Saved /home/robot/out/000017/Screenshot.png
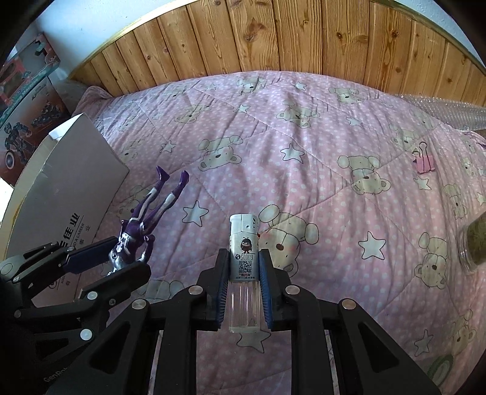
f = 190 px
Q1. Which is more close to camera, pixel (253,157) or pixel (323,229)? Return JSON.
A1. {"result": "pixel (323,229)"}

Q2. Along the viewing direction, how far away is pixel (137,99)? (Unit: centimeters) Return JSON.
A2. {"result_cm": 40.0}

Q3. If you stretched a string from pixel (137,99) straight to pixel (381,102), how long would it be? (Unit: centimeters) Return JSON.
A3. {"result_cm": 58.4}

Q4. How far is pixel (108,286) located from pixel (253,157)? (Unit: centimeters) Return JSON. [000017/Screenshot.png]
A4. {"result_cm": 18.9}

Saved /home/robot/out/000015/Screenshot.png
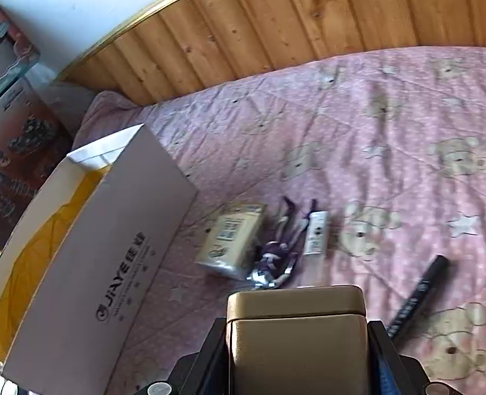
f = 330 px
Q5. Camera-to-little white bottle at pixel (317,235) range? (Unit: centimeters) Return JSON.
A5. {"result_cm": 28.4}

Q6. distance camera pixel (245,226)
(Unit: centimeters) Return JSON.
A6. {"result_cm": 31.1}

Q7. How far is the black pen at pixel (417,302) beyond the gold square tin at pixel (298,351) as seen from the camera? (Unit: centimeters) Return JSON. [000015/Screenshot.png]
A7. {"result_cm": 10.3}

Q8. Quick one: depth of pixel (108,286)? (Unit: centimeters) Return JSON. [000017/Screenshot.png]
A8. {"result_cm": 8.1}

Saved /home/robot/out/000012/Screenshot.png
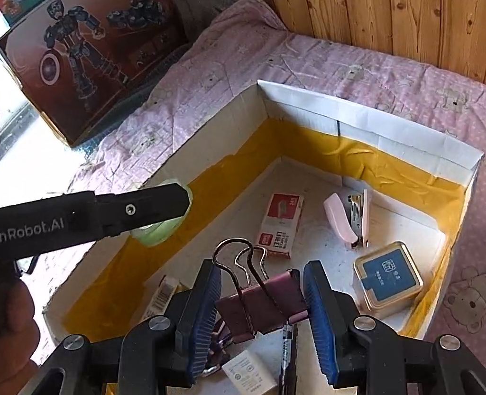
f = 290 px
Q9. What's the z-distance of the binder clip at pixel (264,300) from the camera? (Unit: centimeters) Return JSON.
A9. {"result_cm": 11.3}

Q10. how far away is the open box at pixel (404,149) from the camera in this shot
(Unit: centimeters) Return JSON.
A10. {"result_cm": 21.0}

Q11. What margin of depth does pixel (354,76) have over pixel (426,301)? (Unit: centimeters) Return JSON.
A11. {"result_cm": 25.9}

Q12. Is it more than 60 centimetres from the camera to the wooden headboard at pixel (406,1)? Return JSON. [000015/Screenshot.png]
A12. {"result": false}

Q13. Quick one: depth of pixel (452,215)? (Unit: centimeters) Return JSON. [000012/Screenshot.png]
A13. {"result_cm": 20.9}

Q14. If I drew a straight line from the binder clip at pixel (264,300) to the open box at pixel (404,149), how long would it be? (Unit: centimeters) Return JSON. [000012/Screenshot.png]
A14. {"result_cm": 17.7}

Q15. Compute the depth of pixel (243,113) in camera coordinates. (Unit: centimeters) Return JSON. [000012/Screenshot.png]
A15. {"result_cm": 28.2}

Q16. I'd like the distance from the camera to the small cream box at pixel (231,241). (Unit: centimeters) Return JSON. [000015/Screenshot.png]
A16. {"result_cm": 30.7}

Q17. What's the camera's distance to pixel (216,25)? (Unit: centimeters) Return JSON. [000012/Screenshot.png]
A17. {"result_cm": 57.0}

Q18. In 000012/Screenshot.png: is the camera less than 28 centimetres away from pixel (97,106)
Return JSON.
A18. {"result": false}

